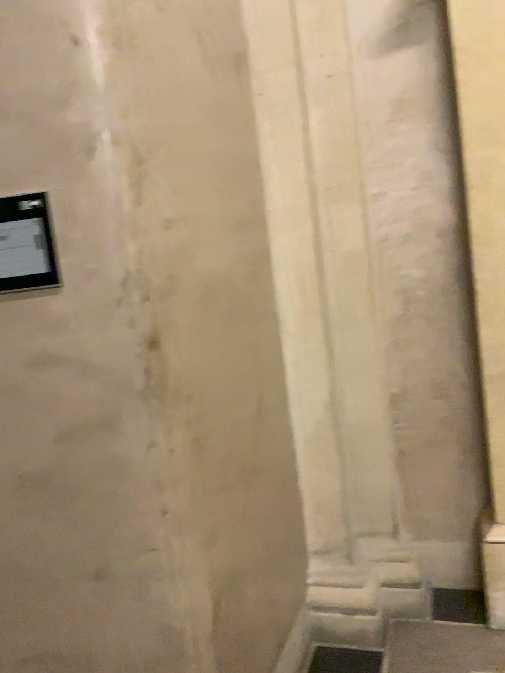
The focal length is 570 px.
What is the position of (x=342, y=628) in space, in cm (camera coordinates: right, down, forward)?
(35, 113, 222)

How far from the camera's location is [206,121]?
1.79m

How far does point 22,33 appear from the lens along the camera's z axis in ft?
3.98

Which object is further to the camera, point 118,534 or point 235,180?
point 235,180

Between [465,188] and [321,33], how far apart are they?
0.85 meters

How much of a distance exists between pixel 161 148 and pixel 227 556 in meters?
1.14

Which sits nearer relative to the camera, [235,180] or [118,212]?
[118,212]

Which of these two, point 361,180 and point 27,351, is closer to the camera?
point 27,351

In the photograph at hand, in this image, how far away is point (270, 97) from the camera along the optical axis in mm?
2111

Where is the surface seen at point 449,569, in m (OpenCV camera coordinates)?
(0.87, 1.03, 2.52)

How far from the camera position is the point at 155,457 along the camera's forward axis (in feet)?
4.32

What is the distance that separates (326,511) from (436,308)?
0.95 m

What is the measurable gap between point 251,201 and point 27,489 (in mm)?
1300

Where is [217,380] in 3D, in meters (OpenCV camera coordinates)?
(-0.11, 0.13, 1.70)

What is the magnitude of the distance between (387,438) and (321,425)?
42cm

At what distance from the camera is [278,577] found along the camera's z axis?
6.85ft

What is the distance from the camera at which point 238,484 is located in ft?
5.86

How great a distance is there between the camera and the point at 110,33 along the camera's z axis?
1265 millimetres

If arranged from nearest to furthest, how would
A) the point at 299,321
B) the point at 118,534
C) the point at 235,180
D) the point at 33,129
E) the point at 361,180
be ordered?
the point at 33,129, the point at 118,534, the point at 235,180, the point at 299,321, the point at 361,180

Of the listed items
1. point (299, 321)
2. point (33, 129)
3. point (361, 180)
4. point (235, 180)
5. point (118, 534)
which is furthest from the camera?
point (361, 180)

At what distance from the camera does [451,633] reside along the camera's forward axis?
2220mm

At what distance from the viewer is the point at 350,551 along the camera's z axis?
7.87 feet

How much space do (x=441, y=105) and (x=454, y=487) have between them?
1598 mm
